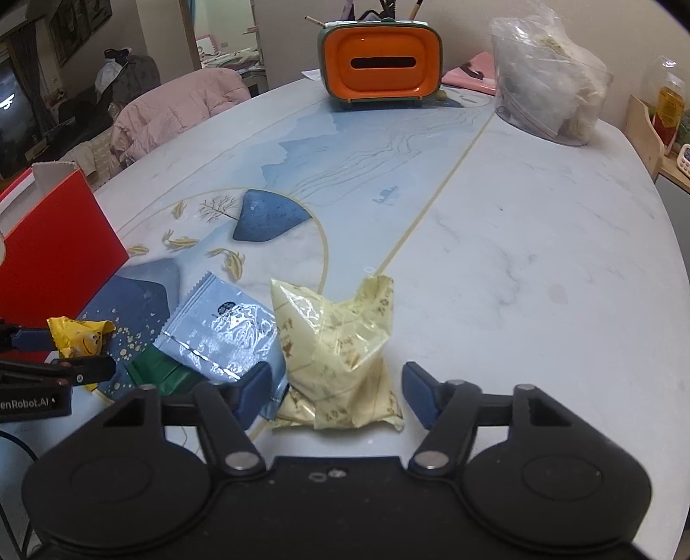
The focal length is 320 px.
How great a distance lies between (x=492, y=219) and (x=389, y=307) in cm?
17.8

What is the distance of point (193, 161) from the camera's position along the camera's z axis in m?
0.388

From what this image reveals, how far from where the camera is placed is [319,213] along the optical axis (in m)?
0.277

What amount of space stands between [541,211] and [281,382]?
278mm

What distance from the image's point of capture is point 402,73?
0.402 metres

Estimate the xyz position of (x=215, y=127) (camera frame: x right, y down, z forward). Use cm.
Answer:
(-21.3, -28.6, 47.0)

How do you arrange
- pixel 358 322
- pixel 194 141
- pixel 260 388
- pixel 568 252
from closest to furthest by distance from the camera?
pixel 260 388 → pixel 358 322 → pixel 568 252 → pixel 194 141

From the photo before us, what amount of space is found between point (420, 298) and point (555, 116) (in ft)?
1.326

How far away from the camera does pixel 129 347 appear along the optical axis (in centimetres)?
20.1

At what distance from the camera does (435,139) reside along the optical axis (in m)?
0.367

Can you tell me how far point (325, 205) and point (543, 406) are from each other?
25.0 centimetres

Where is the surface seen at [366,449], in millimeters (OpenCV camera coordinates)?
(14, 80, 151)

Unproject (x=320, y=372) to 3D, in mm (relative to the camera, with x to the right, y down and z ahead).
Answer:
(-8, 35, 139)

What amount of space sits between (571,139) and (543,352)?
40.9cm

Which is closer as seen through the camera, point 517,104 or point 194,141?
point 517,104

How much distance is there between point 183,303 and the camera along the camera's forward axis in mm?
181

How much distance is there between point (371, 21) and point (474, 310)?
1.434 feet

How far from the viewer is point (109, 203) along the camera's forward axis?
35.1 cm

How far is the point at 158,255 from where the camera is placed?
264 mm

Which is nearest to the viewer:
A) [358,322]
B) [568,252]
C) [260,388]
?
[260,388]

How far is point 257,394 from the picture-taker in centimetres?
11.3

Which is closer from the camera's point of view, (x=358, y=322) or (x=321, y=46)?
(x=358, y=322)

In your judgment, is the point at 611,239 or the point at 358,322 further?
the point at 611,239
